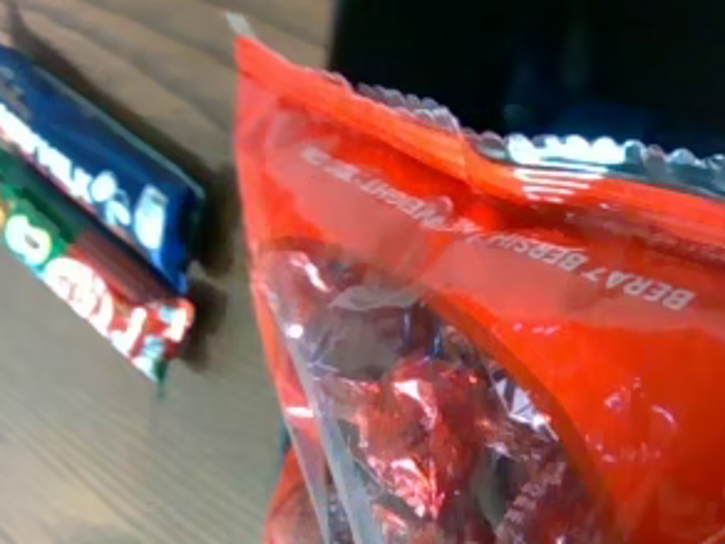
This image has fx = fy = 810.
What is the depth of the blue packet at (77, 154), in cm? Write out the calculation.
Real size ≈ 3.0 cm
Edge pixels: (54, 183), (107, 118)
Size in pixels = √((107 − 54)² + (183 − 118)²) = 84 px
Depth = focal length × real size / size in pixels = 810 × 3.0 / 84 = 28.9 cm
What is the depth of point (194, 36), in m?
0.256
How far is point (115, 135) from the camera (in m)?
0.281
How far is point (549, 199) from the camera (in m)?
0.093
